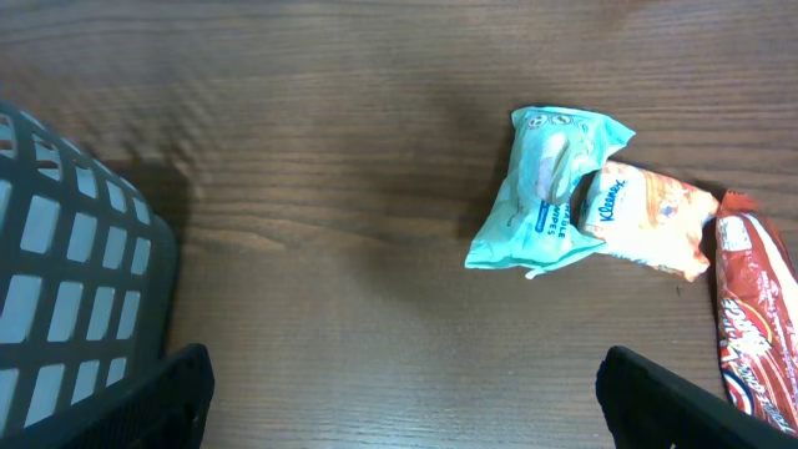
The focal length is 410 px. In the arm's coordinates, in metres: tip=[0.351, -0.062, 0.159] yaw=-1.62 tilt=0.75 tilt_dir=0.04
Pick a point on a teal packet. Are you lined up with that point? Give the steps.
Teal packet: at (528, 237)
Spot straight below the gripper: (418, 355)
Offset right in the picture ≈ 0.063 m
Offset up in the picture ≈ 0.064 m
Picture right, in the arm's axes = (cos(yaw), sin(yaw)) = (cos(-1.62), sin(-1.62)) = (-0.049, -0.999)
Picture up, in the arm's axes = (-sin(yaw), cos(yaw)) = (0.999, -0.049)
Move = offset right × picture right + offset up × picture up = 0.063 × (-0.049, -0.999) + 0.064 × (0.999, -0.049) = (0.061, -0.066) m
Goal = tip + move = (0.351, -0.062) + (0.061, -0.066) = (0.412, -0.128) m
Length of the move = √(0.061² + (-0.066)²) = 0.090 m
Lined up (within 0.02 m)? 0.090 ≥ 0.02, so no
